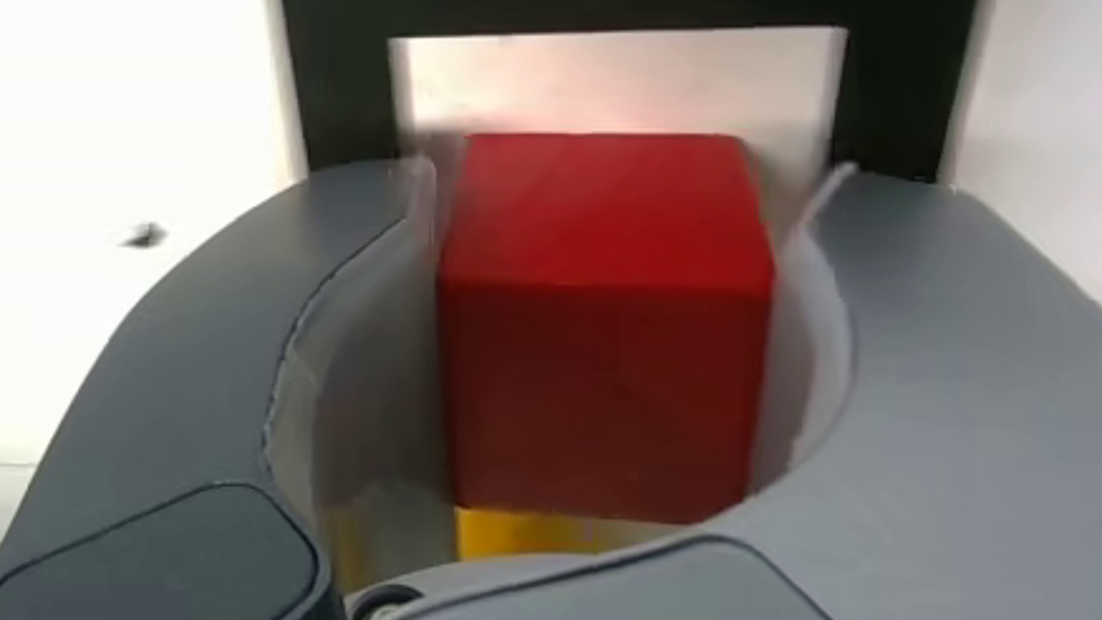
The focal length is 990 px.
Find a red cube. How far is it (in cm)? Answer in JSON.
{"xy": [609, 258], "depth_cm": 11.7}
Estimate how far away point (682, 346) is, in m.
0.114
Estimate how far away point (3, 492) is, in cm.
21.3
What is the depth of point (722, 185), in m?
0.129
